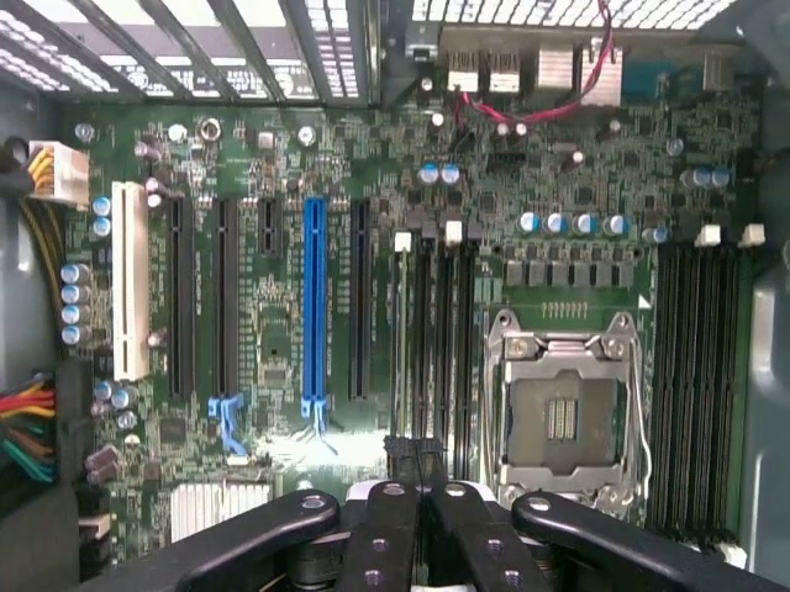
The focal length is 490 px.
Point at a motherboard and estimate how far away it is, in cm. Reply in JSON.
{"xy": [319, 284], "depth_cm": 21.4}
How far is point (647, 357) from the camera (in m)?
0.23
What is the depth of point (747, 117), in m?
0.23
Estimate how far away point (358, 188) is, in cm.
22.3
